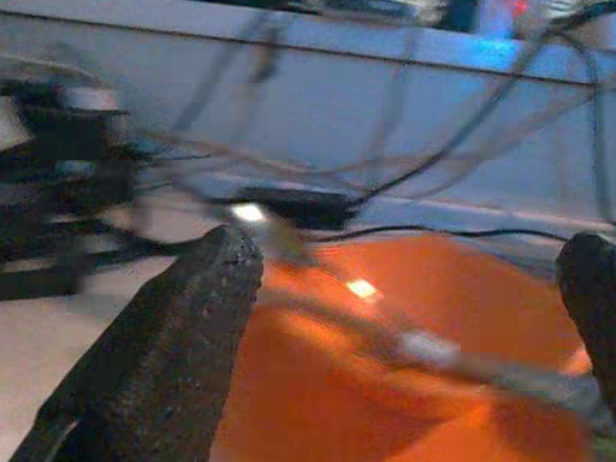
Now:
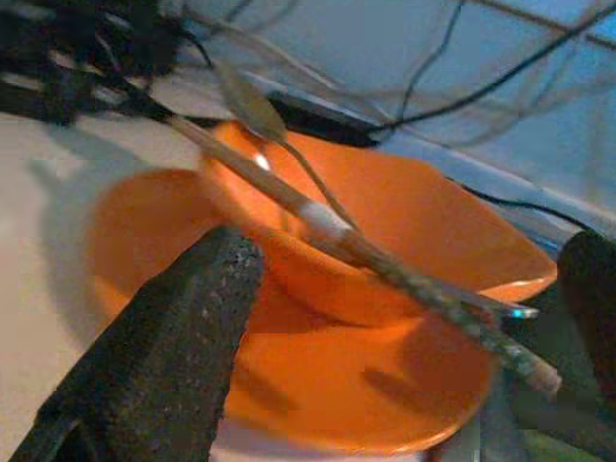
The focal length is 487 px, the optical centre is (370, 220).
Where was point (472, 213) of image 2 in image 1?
[495, 275]
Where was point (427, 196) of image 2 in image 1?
[449, 268]
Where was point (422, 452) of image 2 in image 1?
out of view
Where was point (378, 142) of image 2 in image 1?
[357, 212]
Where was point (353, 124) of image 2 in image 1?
[331, 201]
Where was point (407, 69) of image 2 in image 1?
[368, 139]
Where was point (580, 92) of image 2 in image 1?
[527, 125]
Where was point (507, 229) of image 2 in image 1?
[533, 283]
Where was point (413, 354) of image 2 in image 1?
[505, 427]
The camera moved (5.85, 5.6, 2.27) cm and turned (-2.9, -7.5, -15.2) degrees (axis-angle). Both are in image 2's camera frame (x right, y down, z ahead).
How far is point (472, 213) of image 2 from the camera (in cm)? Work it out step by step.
In image 1: (495, 275)
Lens distortion: small
With the camera's turn undone = (495, 275) rotated by (2.9, 7.5, 15.2) degrees = (547, 293)
Disparity in y = 293 - 213 = 80 px
Pixels from centre = 293 - 220 = 73 px
Depth = (focal length * move down - pixels from centre * move ahead) / disparity = (487 * 5.6 - 73 * 2.27) / 80 = (2727.2 - 165.71) / 80 = 2561.49 / 80 = 32.0 cm
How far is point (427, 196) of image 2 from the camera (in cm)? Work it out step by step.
In image 1: (449, 268)
Lens distortion: small
With the camera's turn undone = (449, 268) rotated by (2.9, 7.5, 15.2) degrees = (502, 272)
Disparity in y = 272 - 196 = 76 px
Pixels from centre = 272 - 220 = 52 px
Depth = (focal length * move down - pixels from centre * move ahead) / disparity = (487 * 5.6 - 52 * 2.27) / 76 = (2727.2 - 118.04) / 76 = 2609.16 / 76 = 34.3 cm
